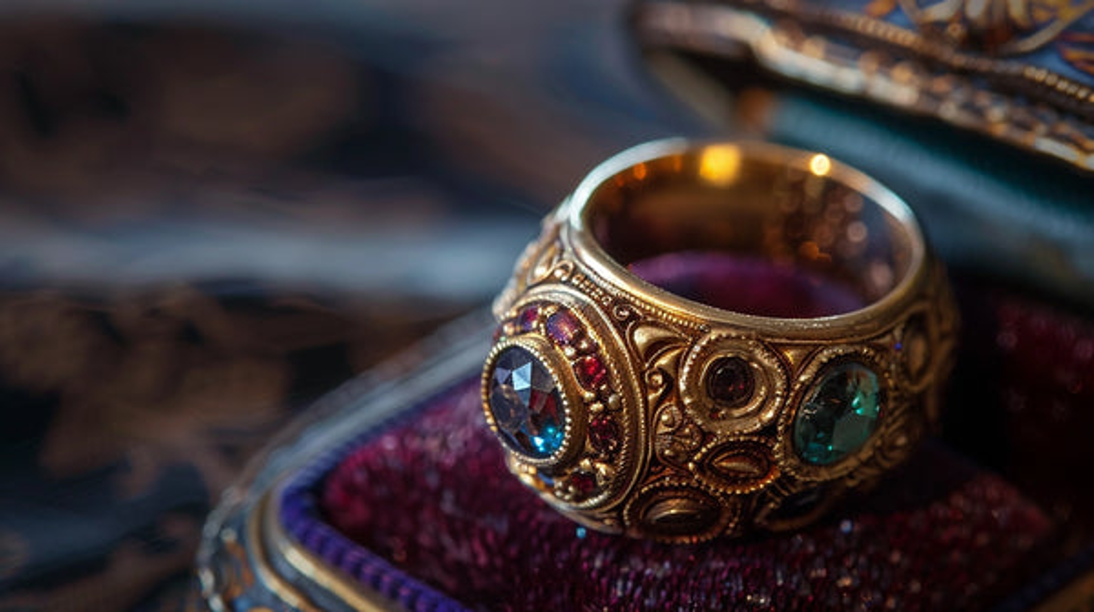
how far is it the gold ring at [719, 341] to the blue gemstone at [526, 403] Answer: Close to 11 mm.
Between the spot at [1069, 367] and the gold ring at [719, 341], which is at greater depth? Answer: That would be the spot at [1069, 367].
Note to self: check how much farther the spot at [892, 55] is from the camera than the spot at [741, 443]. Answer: Estimated 22 mm.
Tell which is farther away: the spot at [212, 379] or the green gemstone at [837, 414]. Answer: The more distant is the spot at [212, 379].
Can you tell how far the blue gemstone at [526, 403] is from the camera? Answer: 87 mm or so.
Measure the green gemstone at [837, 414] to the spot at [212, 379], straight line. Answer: approx 57 mm
